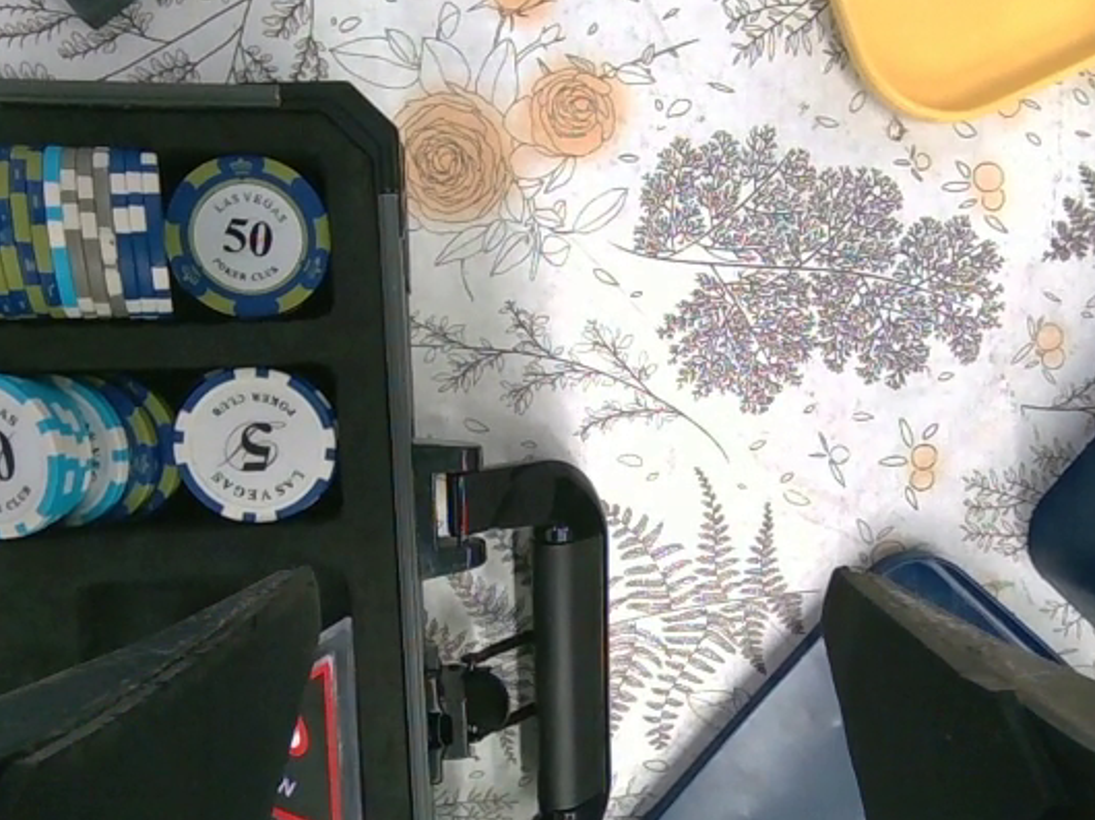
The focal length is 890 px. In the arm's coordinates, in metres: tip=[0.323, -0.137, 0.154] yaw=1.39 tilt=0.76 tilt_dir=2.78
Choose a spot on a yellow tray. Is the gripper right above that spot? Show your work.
Yellow tray: pixel (959, 40)
Going straight down, the gripper lands at: (517, 501)
Error right in the image ~ 0.145 m
Error up in the image ~ 0.144 m
Image right, in the arm's axes = (cos(yaw), sin(yaw)) = (cos(1.39), sin(1.39)) = (0.180, 0.984)
Image up, in the arm's axes = (-sin(yaw), cos(yaw)) = (-0.984, 0.180)
Move = error right * image right + error up * image up = 0.145 * (0.180, 0.984) + 0.144 * (-0.984, 0.180) = (-0.116, 0.169) m
Target = tip + move = (0.323, -0.137) + (-0.116, 0.169) = (0.207, 0.032) m
Distance to move = sqrt((-0.116)**2 + 0.169**2) = 0.205 m
Lined up (within 0.02 m)? 0.205 >= 0.02, so no
